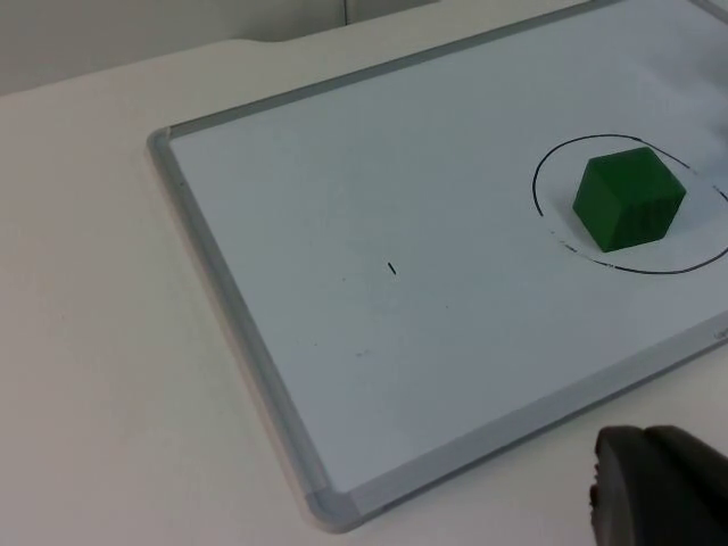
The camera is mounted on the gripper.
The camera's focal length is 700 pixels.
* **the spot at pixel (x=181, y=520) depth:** 39 centimetres
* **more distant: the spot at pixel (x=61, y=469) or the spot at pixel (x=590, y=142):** the spot at pixel (x=590, y=142)
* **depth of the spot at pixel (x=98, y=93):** 67 centimetres
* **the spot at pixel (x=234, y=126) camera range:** 62 centimetres
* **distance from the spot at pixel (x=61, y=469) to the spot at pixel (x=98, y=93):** 39 centimetres
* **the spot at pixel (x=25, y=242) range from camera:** 54 centimetres
